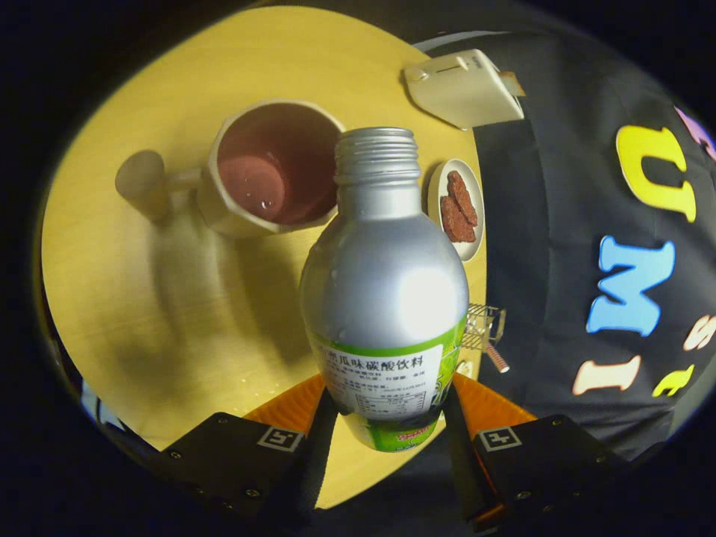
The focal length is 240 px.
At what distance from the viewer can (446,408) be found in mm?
105

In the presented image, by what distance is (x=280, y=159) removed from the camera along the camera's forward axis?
20.3 centimetres

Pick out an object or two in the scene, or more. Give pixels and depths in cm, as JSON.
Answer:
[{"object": "bottle", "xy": [384, 297], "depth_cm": 6.8}, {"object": "cup", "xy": [269, 170], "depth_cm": 21.2}]

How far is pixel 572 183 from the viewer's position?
1.366 ft

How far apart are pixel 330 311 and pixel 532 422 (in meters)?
0.09

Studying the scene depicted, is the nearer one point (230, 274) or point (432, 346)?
point (432, 346)

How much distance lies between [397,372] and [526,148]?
28.81 inches

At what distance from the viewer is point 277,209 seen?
22.5 cm

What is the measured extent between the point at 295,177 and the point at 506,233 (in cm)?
60.0

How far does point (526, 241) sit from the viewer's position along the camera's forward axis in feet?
1.80

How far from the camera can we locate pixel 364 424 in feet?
0.33

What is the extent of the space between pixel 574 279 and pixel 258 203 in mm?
725

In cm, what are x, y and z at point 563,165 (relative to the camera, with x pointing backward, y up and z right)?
(-41.8, 33.2, 52.5)

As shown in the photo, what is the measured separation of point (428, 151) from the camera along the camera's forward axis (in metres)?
0.39

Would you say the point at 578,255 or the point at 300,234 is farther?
the point at 578,255

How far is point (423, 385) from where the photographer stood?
0.270 ft

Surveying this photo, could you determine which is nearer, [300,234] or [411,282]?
[411,282]

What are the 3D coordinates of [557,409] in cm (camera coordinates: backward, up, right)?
(-49.1, -56.8, 67.1)
